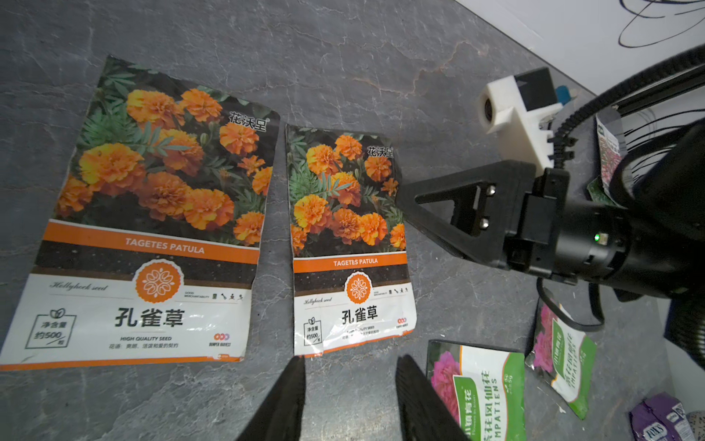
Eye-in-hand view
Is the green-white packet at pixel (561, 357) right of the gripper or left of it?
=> Right
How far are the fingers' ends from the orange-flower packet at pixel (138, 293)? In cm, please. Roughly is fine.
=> Roughly 14 cm
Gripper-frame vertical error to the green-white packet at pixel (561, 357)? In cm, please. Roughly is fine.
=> Down by 21 cm
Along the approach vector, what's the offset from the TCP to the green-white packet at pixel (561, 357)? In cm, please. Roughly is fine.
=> Roughly 15 cm
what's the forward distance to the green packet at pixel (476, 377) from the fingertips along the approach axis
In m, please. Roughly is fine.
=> Roughly 0.10 m
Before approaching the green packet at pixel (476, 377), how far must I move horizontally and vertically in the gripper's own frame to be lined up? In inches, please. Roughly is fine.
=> Right by 5 in, down by 6 in
